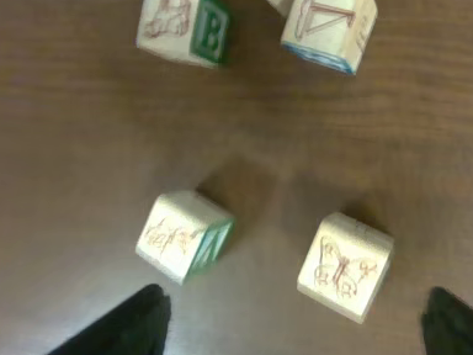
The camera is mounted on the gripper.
Input: Relative to the gripper, how far over to the left or right is the pale block at column 347, row 261?
Output: right by 2.2 cm
Input: Tell me whether the jaws would still fall short of the pale block at column 347, row 261 once pushed 4 cm along their axis. Write 1 for yes and 0 for no.
Output: 1
